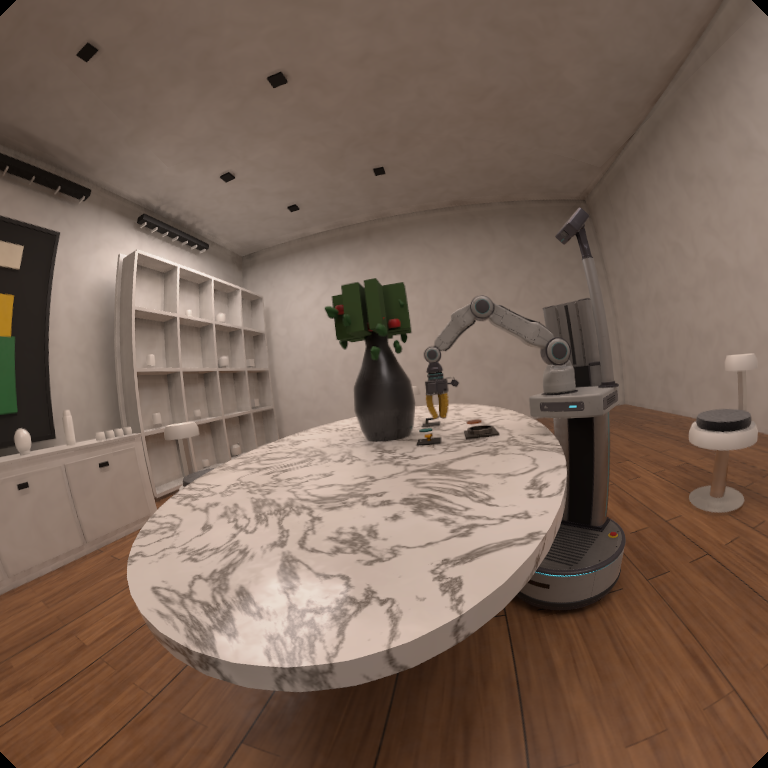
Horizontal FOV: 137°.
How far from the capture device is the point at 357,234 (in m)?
5.814

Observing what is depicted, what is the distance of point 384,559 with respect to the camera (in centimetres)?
45.7

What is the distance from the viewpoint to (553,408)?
1045 millimetres

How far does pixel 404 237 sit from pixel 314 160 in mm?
2452

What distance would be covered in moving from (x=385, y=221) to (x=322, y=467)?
5764 mm

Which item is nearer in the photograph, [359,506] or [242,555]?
[242,555]

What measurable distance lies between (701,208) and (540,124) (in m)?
2.365

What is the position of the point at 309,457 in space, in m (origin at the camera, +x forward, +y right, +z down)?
(1.286, -0.310, 0.306)

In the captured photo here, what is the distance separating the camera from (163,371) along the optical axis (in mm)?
3305

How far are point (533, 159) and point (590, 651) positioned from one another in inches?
224.15

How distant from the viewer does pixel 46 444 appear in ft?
6.546

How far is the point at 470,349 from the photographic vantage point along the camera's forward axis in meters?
5.516

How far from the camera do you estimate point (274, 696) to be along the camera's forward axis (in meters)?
0.695

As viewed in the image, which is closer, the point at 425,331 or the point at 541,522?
the point at 541,522

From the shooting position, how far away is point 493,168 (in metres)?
4.132

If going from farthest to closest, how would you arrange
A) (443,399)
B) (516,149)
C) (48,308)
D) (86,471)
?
(516,149), (48,308), (86,471), (443,399)

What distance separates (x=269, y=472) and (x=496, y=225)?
5947mm

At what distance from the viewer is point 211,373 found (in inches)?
172.84

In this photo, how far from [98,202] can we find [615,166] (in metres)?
7.859

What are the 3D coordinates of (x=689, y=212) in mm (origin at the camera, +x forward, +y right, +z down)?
(2261, 3812, -2140)

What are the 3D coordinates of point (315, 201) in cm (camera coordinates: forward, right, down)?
(474.9, -116.2, -309.7)

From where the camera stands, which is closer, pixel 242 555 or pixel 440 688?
pixel 242 555

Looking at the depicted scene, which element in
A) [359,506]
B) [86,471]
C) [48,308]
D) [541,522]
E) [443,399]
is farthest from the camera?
[48,308]
